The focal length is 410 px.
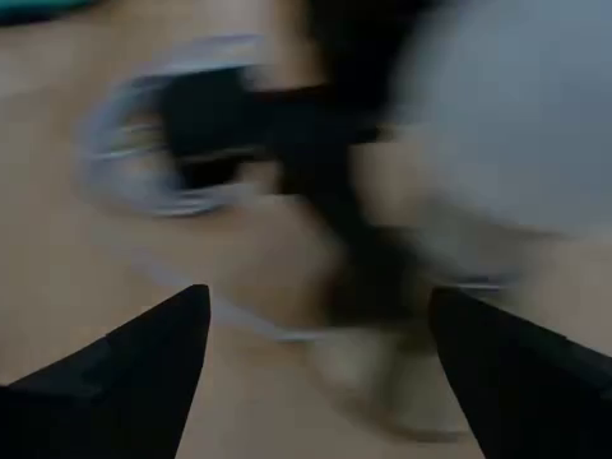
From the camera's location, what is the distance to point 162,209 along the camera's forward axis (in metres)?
0.234

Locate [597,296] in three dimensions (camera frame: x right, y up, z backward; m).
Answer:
(0.141, -0.032, -0.210)

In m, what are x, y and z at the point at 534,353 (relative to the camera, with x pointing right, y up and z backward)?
(0.038, -0.021, -0.072)

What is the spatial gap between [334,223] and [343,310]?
59 millimetres

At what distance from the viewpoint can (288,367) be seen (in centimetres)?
18.4

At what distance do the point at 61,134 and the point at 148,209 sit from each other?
0.322 feet

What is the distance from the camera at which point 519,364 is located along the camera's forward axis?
0.075 metres

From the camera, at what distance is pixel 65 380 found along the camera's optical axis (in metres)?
0.057

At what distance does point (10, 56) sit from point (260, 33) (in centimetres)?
20.6

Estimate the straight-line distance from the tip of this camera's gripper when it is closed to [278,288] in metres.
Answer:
0.099

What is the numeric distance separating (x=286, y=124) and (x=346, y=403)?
117 millimetres

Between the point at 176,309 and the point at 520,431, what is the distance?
0.069 meters

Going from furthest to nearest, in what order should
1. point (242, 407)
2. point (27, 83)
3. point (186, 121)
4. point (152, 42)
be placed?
1. point (152, 42)
2. point (27, 83)
3. point (242, 407)
4. point (186, 121)

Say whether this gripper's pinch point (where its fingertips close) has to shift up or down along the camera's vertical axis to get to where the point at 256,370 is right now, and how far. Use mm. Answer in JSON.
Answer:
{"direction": "down", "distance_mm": 43}

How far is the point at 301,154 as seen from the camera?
13.5 cm

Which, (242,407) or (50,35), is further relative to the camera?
(50,35)

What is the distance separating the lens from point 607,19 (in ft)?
0.264

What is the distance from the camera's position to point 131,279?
207 millimetres

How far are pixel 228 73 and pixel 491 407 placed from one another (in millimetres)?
120

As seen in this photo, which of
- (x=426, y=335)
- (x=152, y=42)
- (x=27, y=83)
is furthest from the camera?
(x=152, y=42)

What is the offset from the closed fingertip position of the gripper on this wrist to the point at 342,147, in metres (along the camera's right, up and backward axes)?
(0.009, 0.045, -0.023)

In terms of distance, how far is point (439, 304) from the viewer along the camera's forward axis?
10.4 centimetres

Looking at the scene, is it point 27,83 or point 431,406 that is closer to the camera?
point 431,406

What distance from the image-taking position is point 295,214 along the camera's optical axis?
0.233 m

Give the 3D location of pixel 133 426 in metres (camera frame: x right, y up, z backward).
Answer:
(-0.028, -0.032, -0.065)

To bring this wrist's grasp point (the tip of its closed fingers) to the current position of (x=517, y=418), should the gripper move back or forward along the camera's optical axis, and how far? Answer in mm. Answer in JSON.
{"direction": "back", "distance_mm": 33}

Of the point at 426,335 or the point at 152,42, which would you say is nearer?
the point at 426,335
